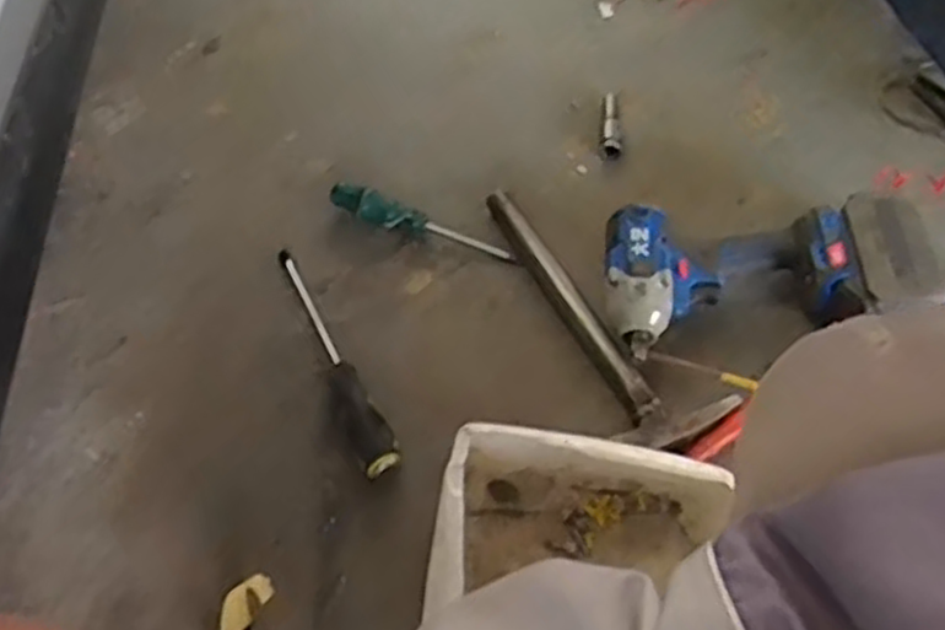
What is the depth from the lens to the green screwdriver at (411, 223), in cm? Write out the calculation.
Edge pixels: (335, 184), (508, 262)
Actual size parallel to the image plane ≈ 18.2 cm
Size in the image = √((508 − 335)² + (262 − 184)²) = 190 px
Focal length ≈ 890 px
Depth = focal length × actual size ÷ size in the image = 890 × 18.2 ÷ 190 = 85.3 cm
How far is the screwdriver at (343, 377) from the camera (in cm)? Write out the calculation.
Edge pixels: (278, 254), (392, 468)
Actual size parallel to the image plane ≈ 21.2 cm
Size in the image = √((392 − 278)² + (468 − 254)²) = 242 px
Depth = focal length × actual size ÷ size in the image = 890 × 21.2 ÷ 242 = 78.0 cm
